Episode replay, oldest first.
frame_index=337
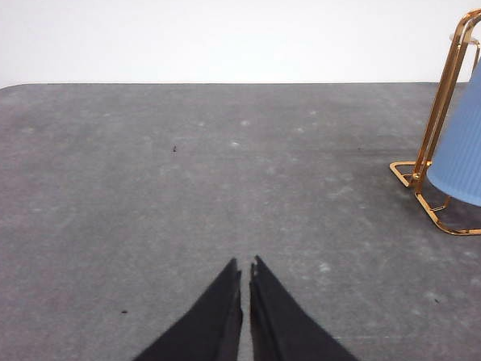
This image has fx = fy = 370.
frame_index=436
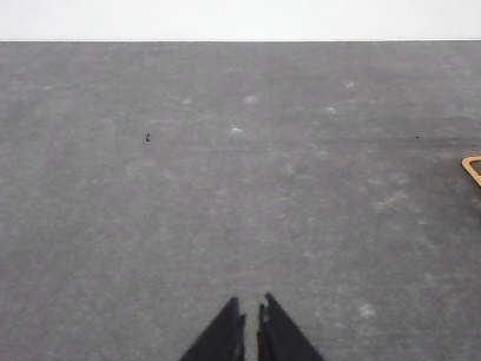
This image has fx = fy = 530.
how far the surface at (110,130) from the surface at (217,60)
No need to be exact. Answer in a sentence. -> distance from the surface at (110,130) to the surface at (217,60) is roughly 21 cm
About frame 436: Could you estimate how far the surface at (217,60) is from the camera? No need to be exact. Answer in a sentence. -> The depth of the surface at (217,60) is 65 cm.
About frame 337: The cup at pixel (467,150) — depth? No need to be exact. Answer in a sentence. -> The camera sees the cup at pixel (467,150) at a depth of 29 cm.
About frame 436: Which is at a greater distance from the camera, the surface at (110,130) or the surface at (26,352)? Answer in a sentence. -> Comparing the surface at (26,352) and the surface at (110,130), the more distant object is the surface at (110,130).
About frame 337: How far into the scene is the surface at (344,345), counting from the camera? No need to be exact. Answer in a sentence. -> The depth of the surface at (344,345) is 23 cm.
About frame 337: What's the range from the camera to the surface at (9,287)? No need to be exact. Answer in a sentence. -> The camera's distance to the surface at (9,287) comes out to 27 cm.
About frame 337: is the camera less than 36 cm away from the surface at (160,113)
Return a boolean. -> False
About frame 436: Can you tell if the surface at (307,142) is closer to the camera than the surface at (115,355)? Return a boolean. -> False
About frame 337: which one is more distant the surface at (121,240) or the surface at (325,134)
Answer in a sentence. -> Of the surface at (121,240) and the surface at (325,134), the more remote from the camera is the surface at (325,134).
